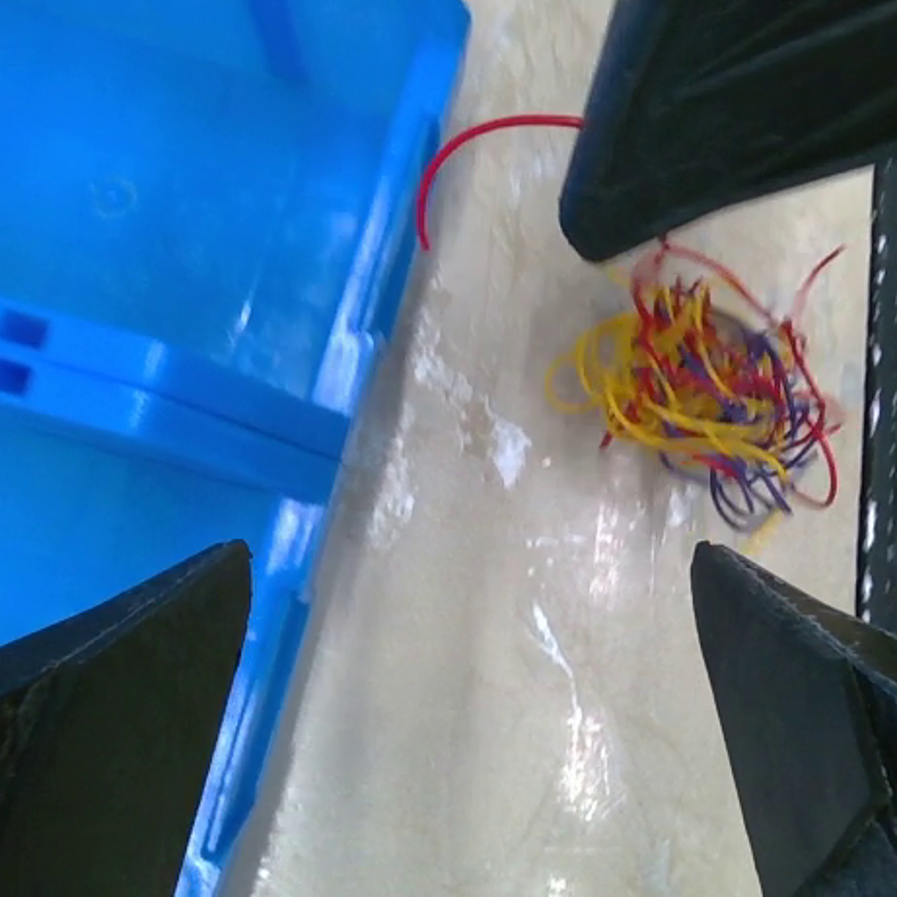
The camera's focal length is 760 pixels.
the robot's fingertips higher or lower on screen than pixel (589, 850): Higher
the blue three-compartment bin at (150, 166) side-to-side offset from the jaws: Left: 0.124 metres
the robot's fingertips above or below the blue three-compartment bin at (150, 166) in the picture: Below
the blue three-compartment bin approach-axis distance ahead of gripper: 0.182 metres
